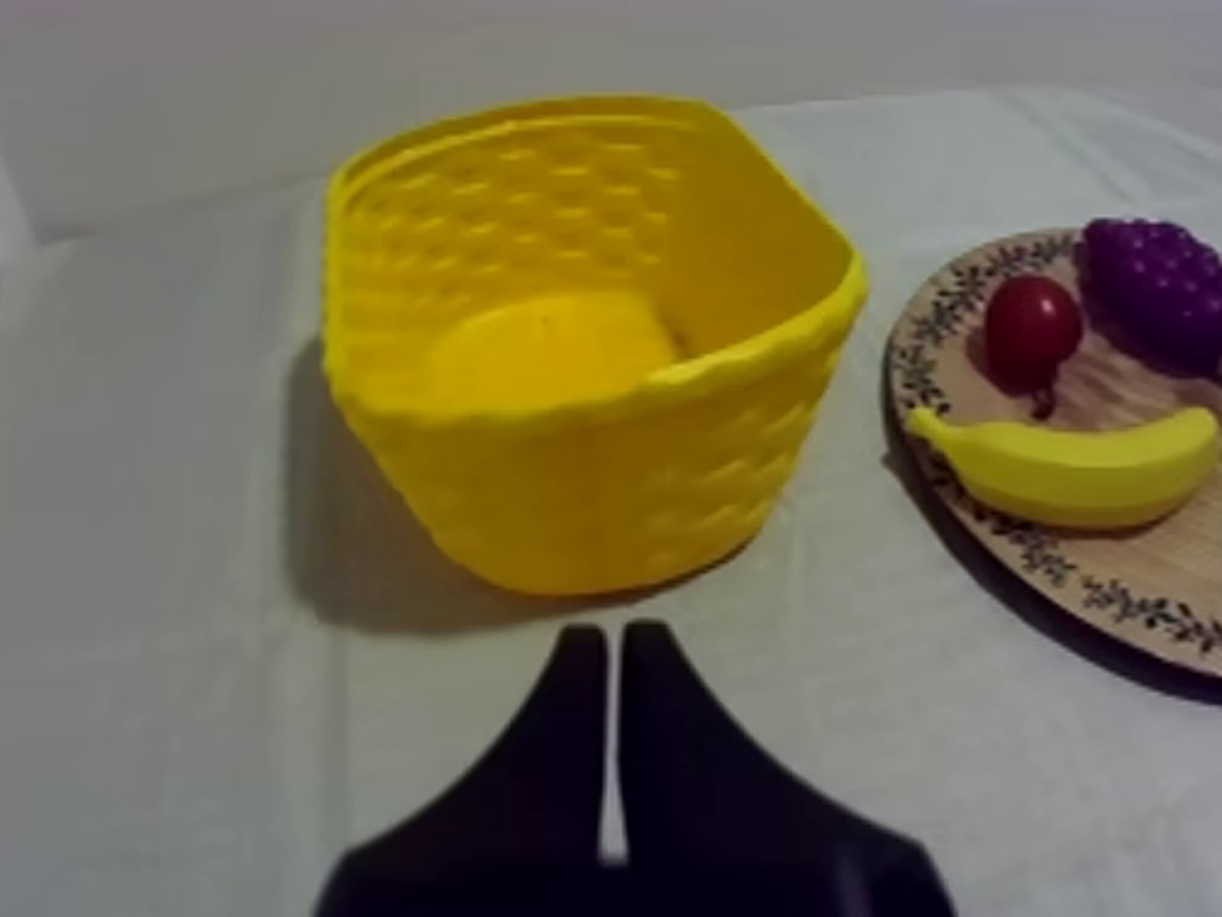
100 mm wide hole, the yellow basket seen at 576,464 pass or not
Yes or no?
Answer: no
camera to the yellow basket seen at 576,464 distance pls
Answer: about 29.7 cm
